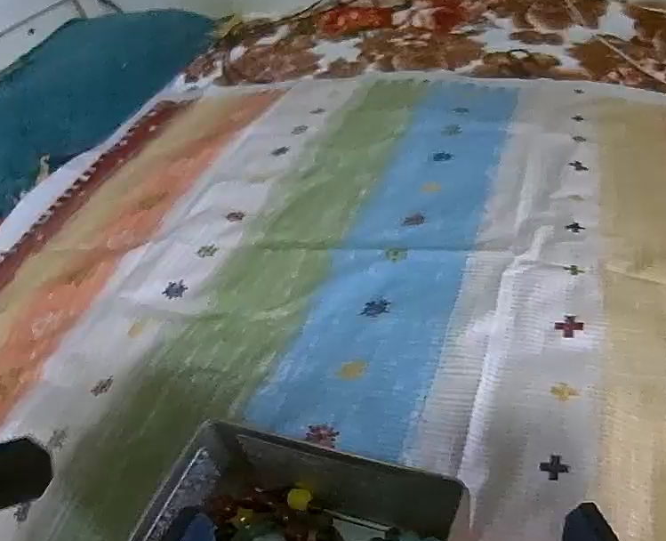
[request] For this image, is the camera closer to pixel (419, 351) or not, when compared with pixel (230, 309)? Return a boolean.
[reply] True
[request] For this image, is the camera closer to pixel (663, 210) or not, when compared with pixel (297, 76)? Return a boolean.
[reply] True
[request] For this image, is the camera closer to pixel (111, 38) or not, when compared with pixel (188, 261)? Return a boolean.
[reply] False
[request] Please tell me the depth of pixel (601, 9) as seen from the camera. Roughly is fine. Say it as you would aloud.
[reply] Seven hundred seventy-two millimetres.
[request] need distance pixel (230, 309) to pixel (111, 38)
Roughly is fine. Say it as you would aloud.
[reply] Seven hundred seventy-nine millimetres.
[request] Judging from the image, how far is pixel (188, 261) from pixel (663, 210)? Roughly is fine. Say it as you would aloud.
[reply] Four hundred forty-one millimetres.
